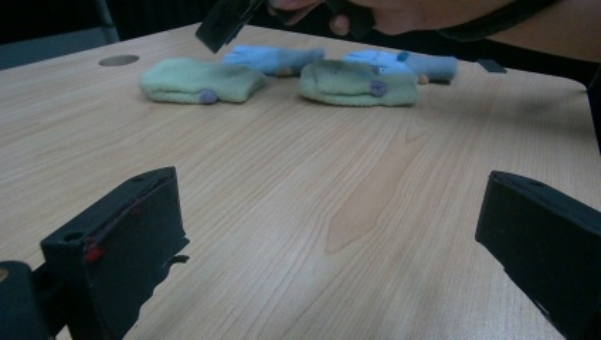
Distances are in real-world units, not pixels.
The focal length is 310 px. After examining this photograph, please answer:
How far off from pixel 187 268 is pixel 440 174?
16.9 centimetres

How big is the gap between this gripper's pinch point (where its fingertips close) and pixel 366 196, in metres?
0.086

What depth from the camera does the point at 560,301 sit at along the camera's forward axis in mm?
67

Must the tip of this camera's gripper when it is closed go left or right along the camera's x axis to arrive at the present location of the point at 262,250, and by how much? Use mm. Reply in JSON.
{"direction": "left", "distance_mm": 29}

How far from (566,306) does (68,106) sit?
373 millimetres

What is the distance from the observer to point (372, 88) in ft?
0.946

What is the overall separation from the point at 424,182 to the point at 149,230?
0.177 meters

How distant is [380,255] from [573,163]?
18.1cm

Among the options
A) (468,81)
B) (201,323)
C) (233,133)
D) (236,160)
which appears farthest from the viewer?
(468,81)

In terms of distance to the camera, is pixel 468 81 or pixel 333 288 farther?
pixel 468 81

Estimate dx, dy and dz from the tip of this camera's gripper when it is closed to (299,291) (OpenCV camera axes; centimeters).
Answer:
(-1.0, 4.9, 2.7)

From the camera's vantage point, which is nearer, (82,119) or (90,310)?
(90,310)

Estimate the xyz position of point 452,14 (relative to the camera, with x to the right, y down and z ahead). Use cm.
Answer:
(12.0, -12.1, 23.8)

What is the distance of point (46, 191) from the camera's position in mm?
194

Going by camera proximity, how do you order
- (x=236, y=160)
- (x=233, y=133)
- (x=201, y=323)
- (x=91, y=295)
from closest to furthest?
(x=91, y=295)
(x=201, y=323)
(x=236, y=160)
(x=233, y=133)

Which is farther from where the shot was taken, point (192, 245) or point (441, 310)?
point (192, 245)

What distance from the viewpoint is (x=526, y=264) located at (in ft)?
0.246

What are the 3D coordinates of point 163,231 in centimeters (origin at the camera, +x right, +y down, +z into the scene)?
(-3.6, 1.7, 8.1)

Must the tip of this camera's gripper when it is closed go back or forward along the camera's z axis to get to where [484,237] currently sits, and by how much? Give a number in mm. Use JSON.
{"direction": "back", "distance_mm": 23}

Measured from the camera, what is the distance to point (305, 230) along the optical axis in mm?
169

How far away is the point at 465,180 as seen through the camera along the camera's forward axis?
206 millimetres

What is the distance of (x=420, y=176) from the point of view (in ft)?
0.686

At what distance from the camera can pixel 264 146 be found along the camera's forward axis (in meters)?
0.238

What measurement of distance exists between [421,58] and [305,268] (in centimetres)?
31.0

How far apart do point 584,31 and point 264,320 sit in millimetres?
300

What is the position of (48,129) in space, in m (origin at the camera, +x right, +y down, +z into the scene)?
(-0.213, -0.034, 0.258)

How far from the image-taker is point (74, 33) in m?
1.171
